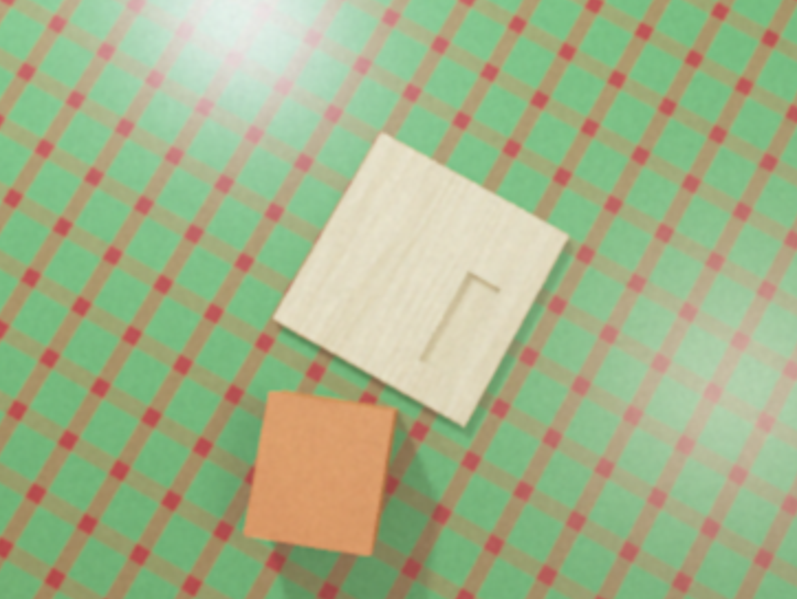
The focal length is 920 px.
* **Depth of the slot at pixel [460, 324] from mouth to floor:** 0.3 inches
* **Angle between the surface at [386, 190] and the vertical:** 90 degrees
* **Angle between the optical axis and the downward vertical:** 6 degrees
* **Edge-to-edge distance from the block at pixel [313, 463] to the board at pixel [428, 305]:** 0.4 inches
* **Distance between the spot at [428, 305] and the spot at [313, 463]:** 4.7 inches
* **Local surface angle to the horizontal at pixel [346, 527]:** 0 degrees
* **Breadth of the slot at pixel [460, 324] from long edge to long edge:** 0.9 inches
